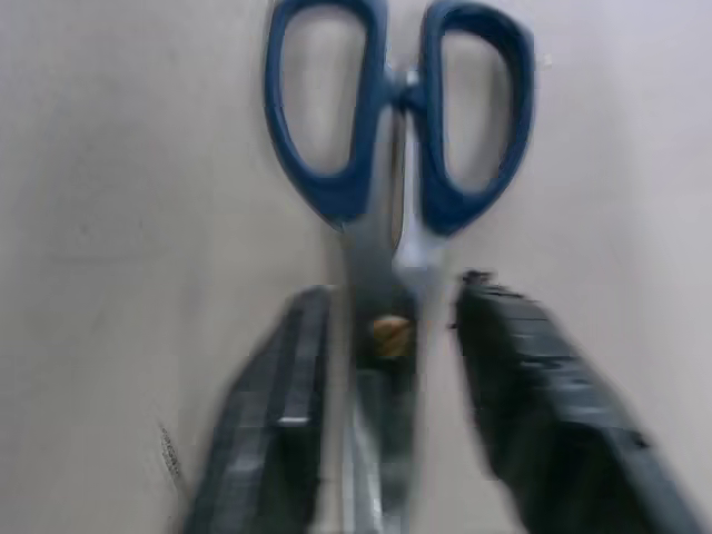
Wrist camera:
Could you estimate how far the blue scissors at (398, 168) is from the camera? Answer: The depth is 4.5 in.
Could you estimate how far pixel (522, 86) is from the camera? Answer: The depth is 5.1 in.
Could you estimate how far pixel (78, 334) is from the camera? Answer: The depth is 4.3 in.
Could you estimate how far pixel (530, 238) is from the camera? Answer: The depth is 4.9 in.
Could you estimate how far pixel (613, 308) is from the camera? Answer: The depth is 4.9 in.
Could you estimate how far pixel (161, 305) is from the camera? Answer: The depth is 4.4 in.
